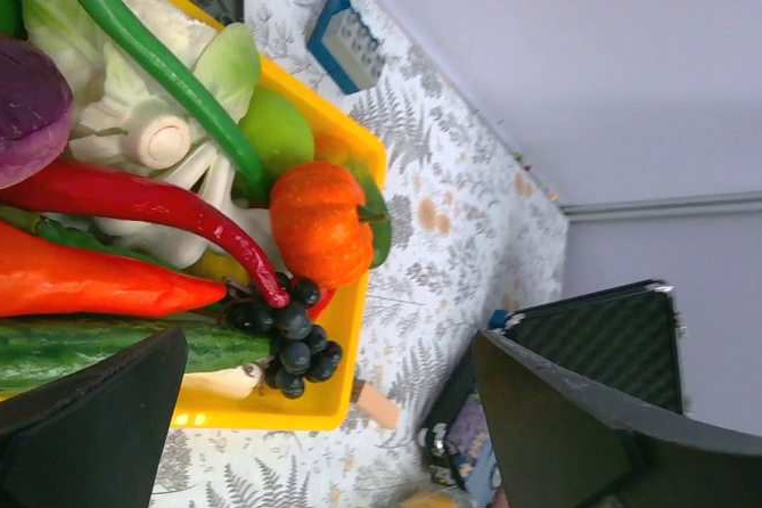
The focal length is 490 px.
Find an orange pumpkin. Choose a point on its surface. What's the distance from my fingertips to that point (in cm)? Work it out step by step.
Where the fingertips would meet: pixel (326, 340), depth: about 14.9 cm
Orange pumpkin: pixel (319, 213), depth: about 28.2 cm
Ahead = object depth - fingertip depth = 28.2 - 14.9 = 13.3 cm
Right of the fingertips: about -0.6 cm
Down from the fingertips: about -5.6 cm
Total distance = sqrt(ahead^2 + right^2 + down^2) = sqrt(13.3^2 + (-0.6)^2 + (-5.6)^2) = 14.4 cm
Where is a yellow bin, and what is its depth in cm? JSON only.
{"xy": [265, 410], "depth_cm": 34.1}
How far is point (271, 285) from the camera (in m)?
0.274
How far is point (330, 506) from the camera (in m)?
0.477
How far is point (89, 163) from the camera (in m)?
0.250
